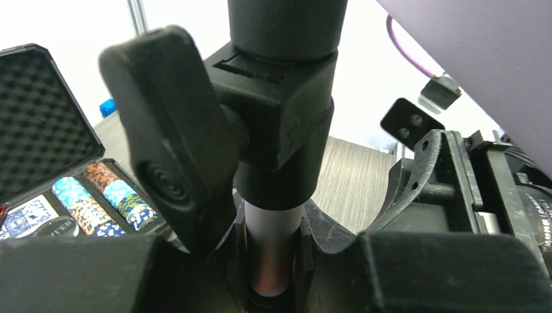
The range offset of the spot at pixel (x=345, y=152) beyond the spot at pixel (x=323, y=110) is 59.9 cm.
